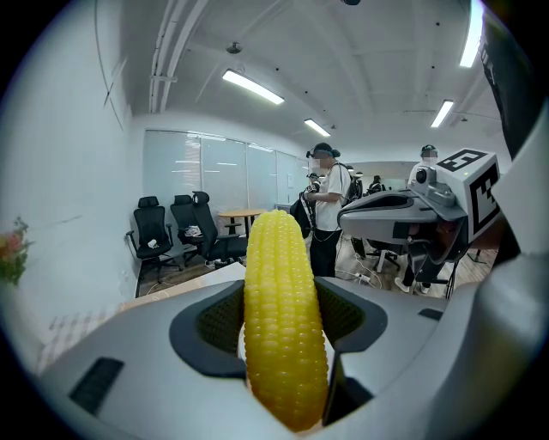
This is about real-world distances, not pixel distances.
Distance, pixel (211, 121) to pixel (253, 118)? 1.21 m
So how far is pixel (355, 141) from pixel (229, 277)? 5.31 m
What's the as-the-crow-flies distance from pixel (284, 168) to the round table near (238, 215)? 2.55 m
